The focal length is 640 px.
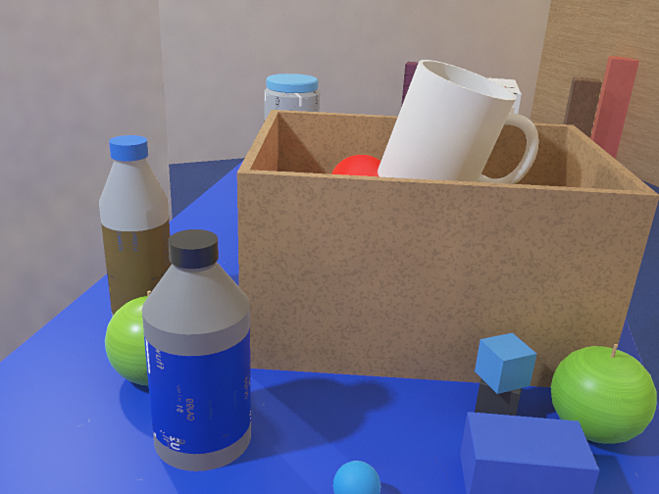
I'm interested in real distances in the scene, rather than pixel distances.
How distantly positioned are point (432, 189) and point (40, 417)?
1.082ft

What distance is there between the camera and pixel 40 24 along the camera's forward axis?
772 mm

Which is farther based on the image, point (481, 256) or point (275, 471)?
point (481, 256)

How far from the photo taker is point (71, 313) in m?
0.597

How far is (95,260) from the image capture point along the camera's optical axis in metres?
0.964

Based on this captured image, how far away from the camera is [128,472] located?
16.60 inches

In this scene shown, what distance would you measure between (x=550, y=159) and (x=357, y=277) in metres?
0.274

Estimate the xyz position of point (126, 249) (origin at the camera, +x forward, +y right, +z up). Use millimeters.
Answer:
(531, -169, -2)

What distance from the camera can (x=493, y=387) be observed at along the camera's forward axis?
471 millimetres

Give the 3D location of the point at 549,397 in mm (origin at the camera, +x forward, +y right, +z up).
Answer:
(516, 176, -121)

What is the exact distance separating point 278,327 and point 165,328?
0.473ft

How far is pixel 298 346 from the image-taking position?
52.1 centimetres

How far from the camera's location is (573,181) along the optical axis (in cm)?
60.5

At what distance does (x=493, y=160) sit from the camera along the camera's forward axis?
64.6 cm

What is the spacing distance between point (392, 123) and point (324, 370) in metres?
0.256

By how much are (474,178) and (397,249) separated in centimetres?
11.3

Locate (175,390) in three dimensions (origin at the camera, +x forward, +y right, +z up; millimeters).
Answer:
(399, -96, -90)

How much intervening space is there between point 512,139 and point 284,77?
17.29 inches

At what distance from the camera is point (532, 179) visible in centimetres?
65.3
